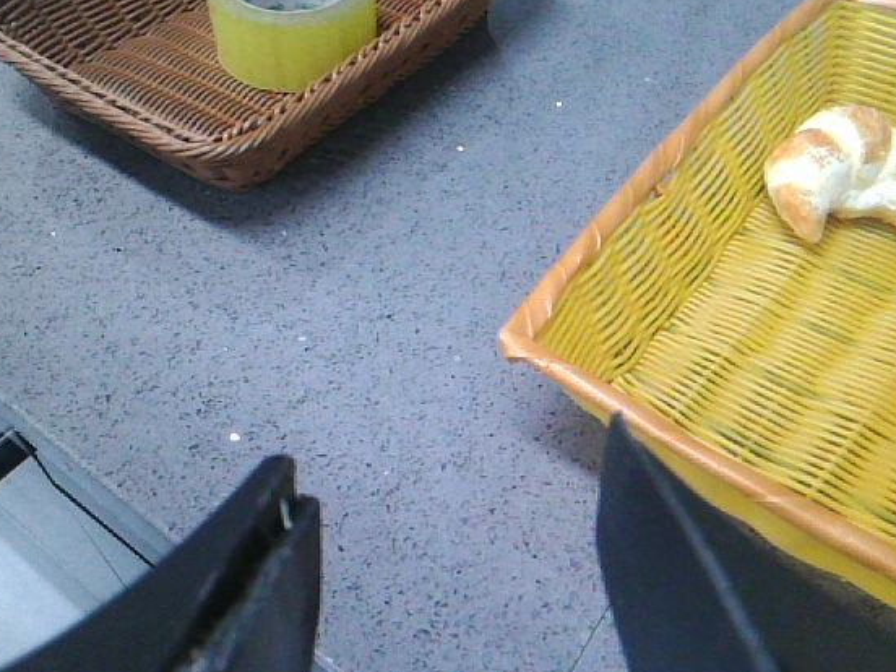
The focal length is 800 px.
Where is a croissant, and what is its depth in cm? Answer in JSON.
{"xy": [864, 171], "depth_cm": 42.9}
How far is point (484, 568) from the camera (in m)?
0.328
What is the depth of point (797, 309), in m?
0.411
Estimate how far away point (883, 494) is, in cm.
34.0
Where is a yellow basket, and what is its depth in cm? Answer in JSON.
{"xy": [703, 357], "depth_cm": 38.6}
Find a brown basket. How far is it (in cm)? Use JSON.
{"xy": [120, 80], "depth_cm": 53.8}
